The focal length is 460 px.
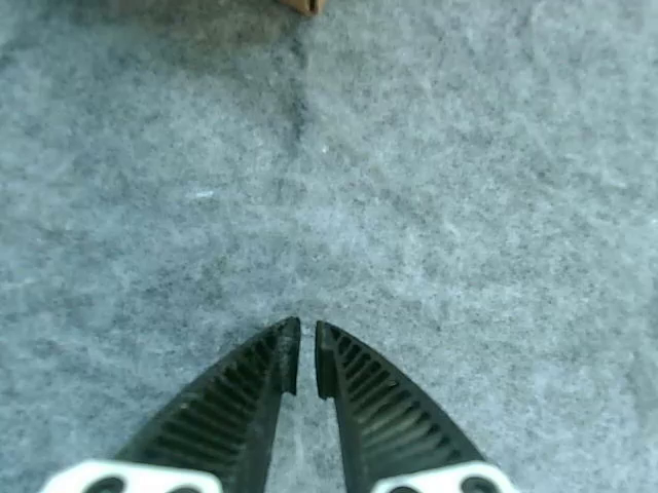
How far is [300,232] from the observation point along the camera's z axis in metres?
0.14

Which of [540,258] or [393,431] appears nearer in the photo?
[393,431]

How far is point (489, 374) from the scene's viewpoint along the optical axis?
0.450 ft

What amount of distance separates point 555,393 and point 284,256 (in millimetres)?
90

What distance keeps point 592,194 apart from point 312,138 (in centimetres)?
8.9

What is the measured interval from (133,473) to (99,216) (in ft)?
0.27

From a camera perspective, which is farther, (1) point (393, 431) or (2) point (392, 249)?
(2) point (392, 249)

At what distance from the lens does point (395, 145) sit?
0.14 m

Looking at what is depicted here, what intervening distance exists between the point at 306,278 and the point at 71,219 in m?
0.07

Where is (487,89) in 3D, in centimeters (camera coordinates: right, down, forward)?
(4.6, -5.0, 14.7)

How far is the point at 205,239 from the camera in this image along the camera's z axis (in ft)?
0.43

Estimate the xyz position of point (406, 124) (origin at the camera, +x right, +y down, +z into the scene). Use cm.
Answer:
(2.0, -3.8, 14.3)

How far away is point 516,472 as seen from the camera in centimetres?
13.5

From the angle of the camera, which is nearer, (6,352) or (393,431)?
(393,431)

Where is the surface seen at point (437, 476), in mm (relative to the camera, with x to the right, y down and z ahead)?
(16, 37, 75)

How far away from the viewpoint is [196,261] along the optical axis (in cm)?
13.2

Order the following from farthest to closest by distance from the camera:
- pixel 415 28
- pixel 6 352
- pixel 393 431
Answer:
pixel 415 28
pixel 6 352
pixel 393 431

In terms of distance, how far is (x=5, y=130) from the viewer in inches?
5.18

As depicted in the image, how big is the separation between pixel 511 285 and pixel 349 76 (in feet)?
0.27

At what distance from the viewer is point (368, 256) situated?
13.7 centimetres

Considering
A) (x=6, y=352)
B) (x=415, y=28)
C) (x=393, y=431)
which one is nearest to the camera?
(x=393, y=431)

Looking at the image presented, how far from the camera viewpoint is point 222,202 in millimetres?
134

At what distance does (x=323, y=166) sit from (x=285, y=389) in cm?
6.5
